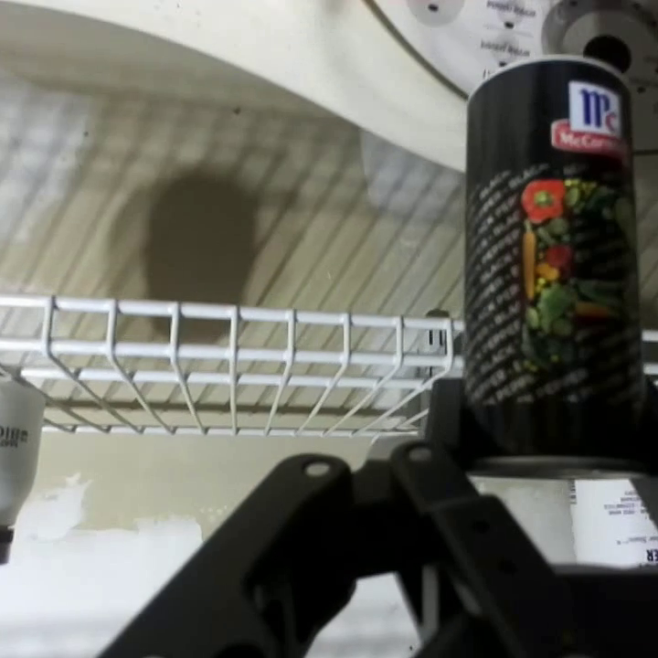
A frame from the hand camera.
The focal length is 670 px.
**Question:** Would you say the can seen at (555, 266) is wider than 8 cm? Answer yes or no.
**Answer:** No.

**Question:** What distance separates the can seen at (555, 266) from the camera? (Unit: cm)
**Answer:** Somewhere near 14 cm.

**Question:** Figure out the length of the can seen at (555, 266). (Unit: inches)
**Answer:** Around 3 in, longest side.

